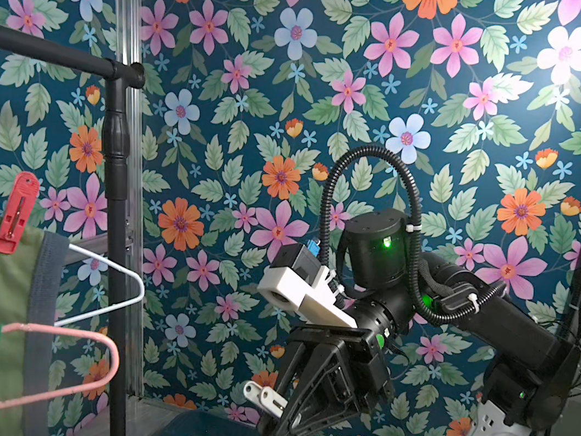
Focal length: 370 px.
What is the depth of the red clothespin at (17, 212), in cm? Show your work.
True size ≈ 5.9 cm
Edges: (4, 253), (31, 173)
Apparent size = √((31 - 4)² + (253 - 173)²) = 84 px
Depth = focal length · true size / apparent size = 370 · 5.9 / 84 = 26.0 cm
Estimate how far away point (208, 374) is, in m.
1.000
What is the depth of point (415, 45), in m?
0.705
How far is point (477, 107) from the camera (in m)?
0.710
